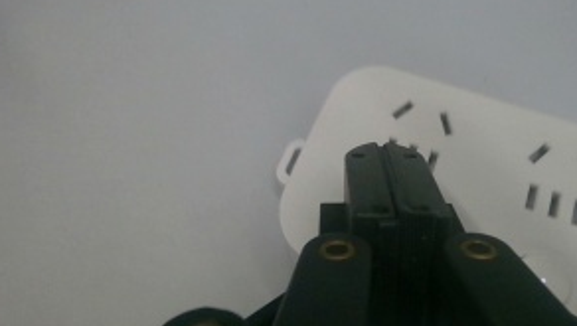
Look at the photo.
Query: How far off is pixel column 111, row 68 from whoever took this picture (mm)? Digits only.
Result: 188
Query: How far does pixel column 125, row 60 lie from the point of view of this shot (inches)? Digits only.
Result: 7.5
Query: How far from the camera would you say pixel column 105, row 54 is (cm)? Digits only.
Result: 19.2
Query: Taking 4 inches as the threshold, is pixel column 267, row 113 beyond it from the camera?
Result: yes
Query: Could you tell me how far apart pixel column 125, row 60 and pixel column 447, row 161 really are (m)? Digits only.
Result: 0.141
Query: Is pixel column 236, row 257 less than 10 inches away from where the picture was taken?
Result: yes
